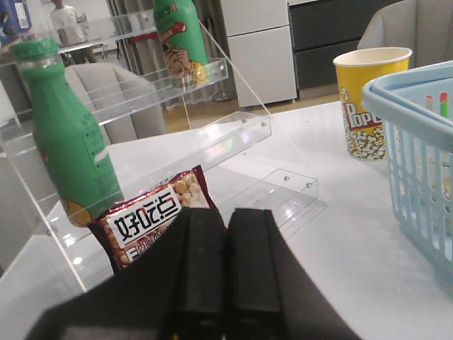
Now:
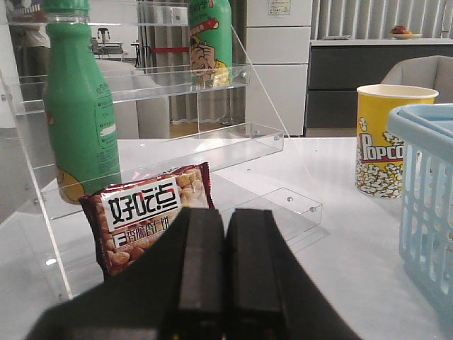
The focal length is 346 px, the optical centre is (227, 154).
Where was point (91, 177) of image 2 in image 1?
[94, 201]
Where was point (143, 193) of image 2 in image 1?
[145, 208]
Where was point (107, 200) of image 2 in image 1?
[113, 220]
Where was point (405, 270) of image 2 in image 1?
[401, 230]
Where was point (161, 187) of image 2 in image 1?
[160, 198]
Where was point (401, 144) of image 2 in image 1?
hidden
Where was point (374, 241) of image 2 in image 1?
[370, 206]
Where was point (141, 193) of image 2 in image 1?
[143, 207]
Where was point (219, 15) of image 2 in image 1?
[184, 17]
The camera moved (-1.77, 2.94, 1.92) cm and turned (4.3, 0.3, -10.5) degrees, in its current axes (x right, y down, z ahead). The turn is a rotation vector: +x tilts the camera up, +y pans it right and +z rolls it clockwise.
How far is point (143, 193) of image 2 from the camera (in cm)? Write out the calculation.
Same point in image 1: (145, 208)
Lens distortion: small
Without the rotation = (145, 208) rotated by (-4.3, -0.3, 10.5) degrees = (131, 219)
Disparity in y = 219 - 193 = 26 px
Pixels from centre = 219 - 154 = 65 px
Depth = (focal length × move down - pixels from centre × move ahead) / disparity = (346 × 2.94 - 65 × 1.92) / 26 = (1017.24 - 124.8) / 26 = 892.44 / 26 = 34.3 cm
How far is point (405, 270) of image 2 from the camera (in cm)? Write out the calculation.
Same point in image 1: (401, 230)
Lens distortion: small
Without the rotation = (401, 230) rotated by (-4.3, -0.3, 10.5) degrees = (383, 289)
Disparity in x = 383 - 405 = -22 px
Pixels from centre = 383 - 227 = 156 px
Depth = (focal length × move right - pixels from centre × move ahead) / disparity = (346 × (-1.77) - 156 × 1.92) / (-22) = (-612.42 - 299.52) / (-22) = -911.94 / (-22) = 41.5 cm
